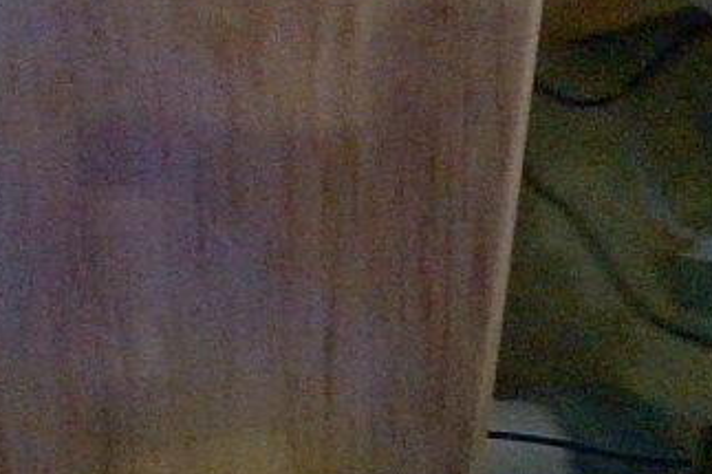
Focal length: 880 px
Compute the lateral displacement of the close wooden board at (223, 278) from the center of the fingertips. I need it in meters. 0.012 meters to the left, approximately.
